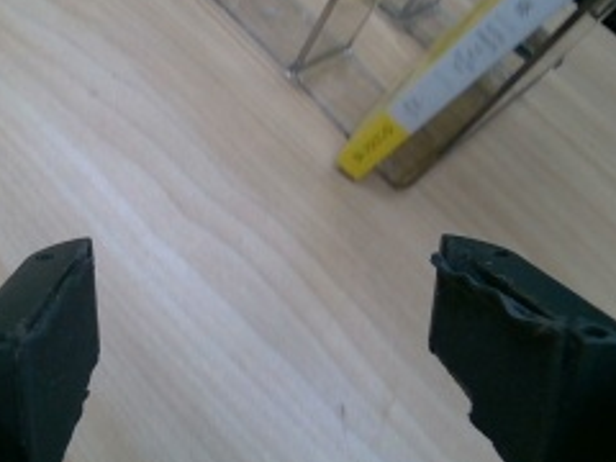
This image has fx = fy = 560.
[request] Where in the image do you see the yellow book, and how far from the camera (in cm)?
[reply] (501, 21), 20.4 centimetres
